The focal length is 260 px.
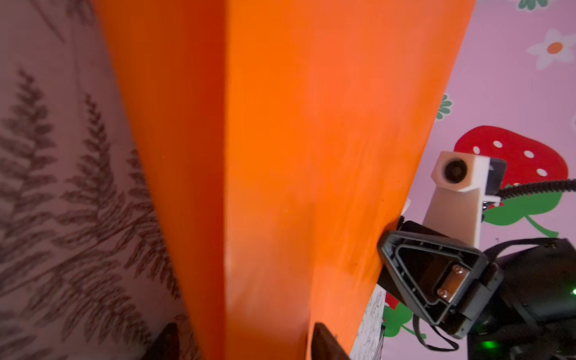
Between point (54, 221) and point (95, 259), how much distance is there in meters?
0.015

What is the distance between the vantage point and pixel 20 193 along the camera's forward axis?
48 millimetres

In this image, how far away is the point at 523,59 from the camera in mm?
578

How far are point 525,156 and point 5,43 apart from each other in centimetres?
73.2

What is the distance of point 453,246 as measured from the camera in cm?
22.3

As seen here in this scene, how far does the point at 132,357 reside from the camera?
7.7 centimetres

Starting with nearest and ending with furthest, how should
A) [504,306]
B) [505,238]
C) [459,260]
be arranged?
[459,260] < [504,306] < [505,238]

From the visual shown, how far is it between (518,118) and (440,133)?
0.395 ft

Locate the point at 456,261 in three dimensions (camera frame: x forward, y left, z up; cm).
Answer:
(22.9, -12.9, -6.1)

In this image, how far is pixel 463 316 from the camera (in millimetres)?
231

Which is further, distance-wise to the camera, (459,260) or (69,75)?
(459,260)

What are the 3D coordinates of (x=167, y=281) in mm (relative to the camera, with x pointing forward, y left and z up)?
(86, 43, -34)

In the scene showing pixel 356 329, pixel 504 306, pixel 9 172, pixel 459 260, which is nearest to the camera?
pixel 9 172

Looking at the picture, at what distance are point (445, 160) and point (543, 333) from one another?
0.548 feet

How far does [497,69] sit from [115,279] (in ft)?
2.401

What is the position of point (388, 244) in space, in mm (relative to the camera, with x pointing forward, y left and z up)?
(209, -72, -46)

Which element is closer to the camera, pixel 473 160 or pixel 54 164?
pixel 54 164

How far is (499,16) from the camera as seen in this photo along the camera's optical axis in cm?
59.2

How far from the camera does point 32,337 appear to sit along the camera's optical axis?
0.171 feet

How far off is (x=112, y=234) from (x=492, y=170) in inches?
11.73

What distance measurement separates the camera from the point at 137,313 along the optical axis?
77 mm

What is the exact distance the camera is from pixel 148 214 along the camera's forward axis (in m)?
0.076
